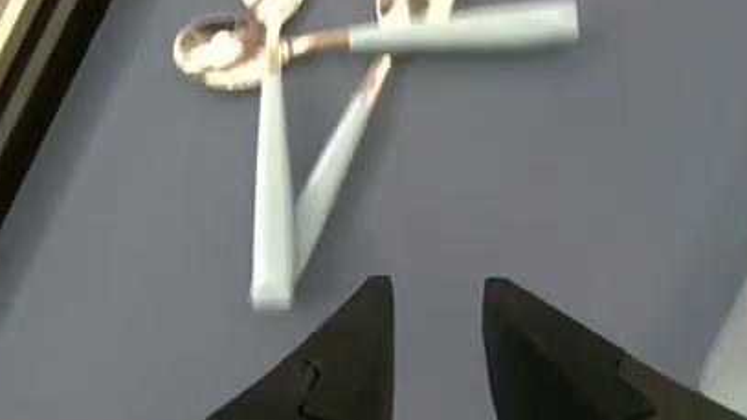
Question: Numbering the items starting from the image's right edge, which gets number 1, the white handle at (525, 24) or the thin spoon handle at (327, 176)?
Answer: The white handle

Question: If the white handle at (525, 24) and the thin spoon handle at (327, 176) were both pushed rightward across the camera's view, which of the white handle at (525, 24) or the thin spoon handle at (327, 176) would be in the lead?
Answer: The white handle

